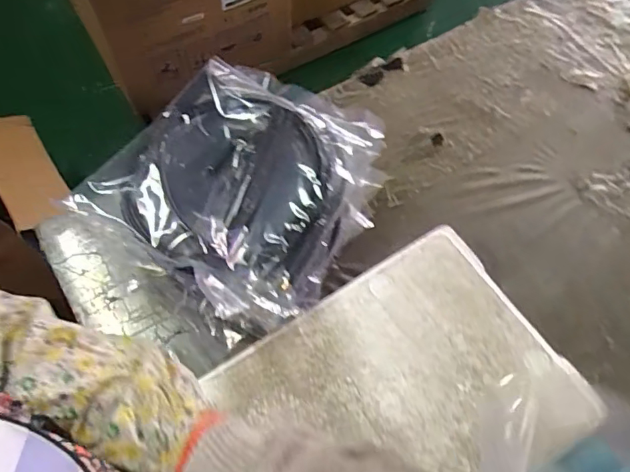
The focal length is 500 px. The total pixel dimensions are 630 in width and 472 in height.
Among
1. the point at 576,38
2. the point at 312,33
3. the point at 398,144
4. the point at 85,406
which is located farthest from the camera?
the point at 312,33

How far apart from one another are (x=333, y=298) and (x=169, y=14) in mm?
1077

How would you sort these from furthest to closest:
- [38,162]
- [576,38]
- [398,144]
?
[38,162] > [576,38] > [398,144]

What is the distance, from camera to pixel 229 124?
612 mm

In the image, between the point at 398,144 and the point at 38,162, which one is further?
the point at 38,162

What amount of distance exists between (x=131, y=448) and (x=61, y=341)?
0.095 m

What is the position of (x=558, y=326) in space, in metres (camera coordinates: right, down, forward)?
(0.325, 0.121, 0.672)

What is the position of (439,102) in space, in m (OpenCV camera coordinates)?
(0.203, -0.218, 0.820)

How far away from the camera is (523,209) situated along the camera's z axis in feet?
2.445

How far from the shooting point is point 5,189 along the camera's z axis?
3.952 ft

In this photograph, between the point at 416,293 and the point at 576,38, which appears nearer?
the point at 416,293

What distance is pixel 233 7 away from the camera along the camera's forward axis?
1.418 meters

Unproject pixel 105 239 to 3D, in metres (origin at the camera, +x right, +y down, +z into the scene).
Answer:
(-0.287, 0.004, 0.690)

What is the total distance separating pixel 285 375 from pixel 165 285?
184 mm

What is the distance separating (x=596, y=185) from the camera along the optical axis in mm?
759

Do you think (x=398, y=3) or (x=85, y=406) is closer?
(x=85, y=406)

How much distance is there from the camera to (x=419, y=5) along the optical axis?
1.921m

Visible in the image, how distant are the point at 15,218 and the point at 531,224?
1076mm

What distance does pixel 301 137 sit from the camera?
2.038ft

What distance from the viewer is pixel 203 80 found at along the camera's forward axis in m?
0.643

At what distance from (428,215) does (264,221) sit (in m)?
0.268

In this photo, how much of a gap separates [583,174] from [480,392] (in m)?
0.408

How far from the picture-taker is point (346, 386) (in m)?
0.558
